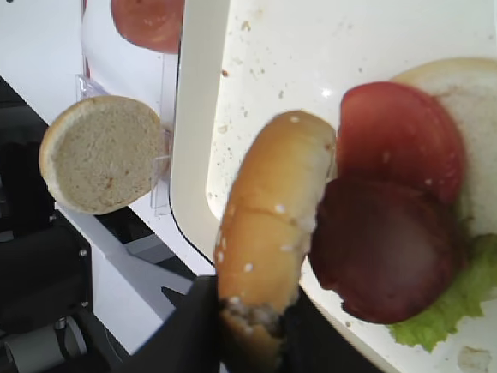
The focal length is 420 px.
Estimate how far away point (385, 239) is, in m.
0.148
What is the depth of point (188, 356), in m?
0.078
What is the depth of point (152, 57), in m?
0.295
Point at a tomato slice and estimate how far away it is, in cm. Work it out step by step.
Pixel: (398, 137)
Opposite edges: (340, 121), (465, 154)
Span in the image = √((465 − 340)² + (154 − 121)²) = 129 px
Real span ≈ 4.5 cm
Distance from the camera = focal length × real span / span in the image = 420 × 4.5 / 129 = 14.7 cm
